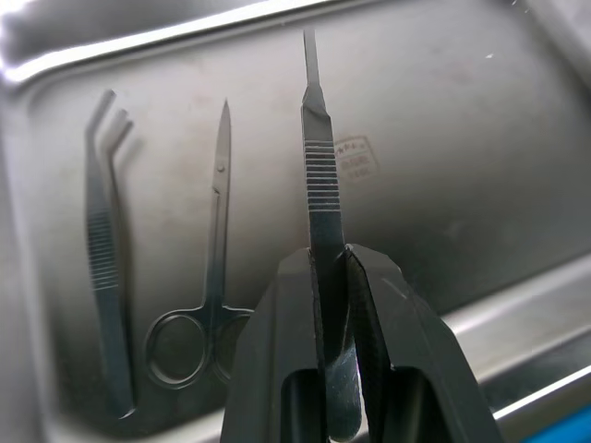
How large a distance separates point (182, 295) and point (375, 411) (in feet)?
0.309

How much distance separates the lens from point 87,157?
16.2 centimetres

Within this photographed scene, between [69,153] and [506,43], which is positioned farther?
[506,43]

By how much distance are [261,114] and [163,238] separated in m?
0.075

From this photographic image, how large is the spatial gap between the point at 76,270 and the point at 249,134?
0.307 feet

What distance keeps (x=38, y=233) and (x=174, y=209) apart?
0.176 ft

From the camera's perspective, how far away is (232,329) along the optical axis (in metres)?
0.134

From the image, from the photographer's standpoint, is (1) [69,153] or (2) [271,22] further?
(2) [271,22]

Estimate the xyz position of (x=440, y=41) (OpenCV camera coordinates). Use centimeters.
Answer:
(8.3, -10.3, 20.7)

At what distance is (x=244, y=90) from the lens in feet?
0.599

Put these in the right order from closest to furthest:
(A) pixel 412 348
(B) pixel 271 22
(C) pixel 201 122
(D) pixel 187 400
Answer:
1. (A) pixel 412 348
2. (D) pixel 187 400
3. (C) pixel 201 122
4. (B) pixel 271 22

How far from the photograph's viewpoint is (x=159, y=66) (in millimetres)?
186

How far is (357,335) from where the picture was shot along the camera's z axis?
79 millimetres

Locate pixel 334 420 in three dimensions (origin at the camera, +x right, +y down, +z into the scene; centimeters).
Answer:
(0.9, 4.8, 8.7)

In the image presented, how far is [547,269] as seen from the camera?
0.497ft

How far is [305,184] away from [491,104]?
0.366 feet

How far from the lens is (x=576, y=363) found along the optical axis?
5.22 inches

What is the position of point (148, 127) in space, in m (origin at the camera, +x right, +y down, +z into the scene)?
(-0.070, -0.044, 0.172)

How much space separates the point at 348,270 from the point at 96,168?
128 millimetres

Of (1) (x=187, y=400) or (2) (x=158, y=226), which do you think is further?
(2) (x=158, y=226)

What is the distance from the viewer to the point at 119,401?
123mm

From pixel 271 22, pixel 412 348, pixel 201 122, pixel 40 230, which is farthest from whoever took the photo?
pixel 271 22

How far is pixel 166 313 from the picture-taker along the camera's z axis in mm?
136
